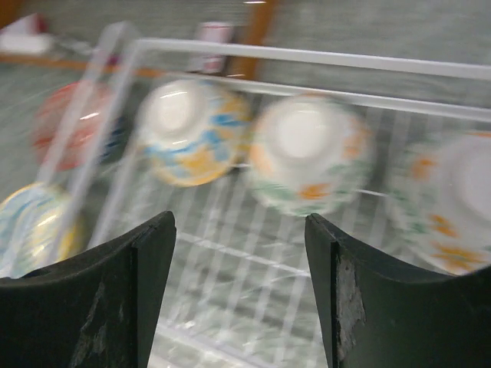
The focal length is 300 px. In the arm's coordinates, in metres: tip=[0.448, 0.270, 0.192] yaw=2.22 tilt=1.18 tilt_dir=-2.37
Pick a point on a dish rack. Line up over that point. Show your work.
Dish rack: at (239, 308)
Going straight down, the gripper lands at: (295, 243)
Offset right in the picture ≈ -0.062 m
Offset up in the picture ≈ -0.066 m
Picture right, in the arm's axes = (cos(yaw), sin(yaw)) = (cos(2.22), sin(2.22)) = (-0.605, 0.797)
Picture up, in the arm's axes = (-sin(yaw), cos(yaw)) = (-0.797, -0.605)
Move = offset right · picture right + offset up · picture up = -0.062 · (-0.605, 0.797) + (-0.066) · (-0.797, -0.605) = (0.090, -0.009) m
Target = tip + move = (0.448, 0.270) + (0.090, -0.009) = (0.538, 0.261) m
Length of the move = √(0.090² + (-0.009)²) = 0.090 m
Lined up before moving (within 0.02 m)? 0.090 ≥ 0.02, so no
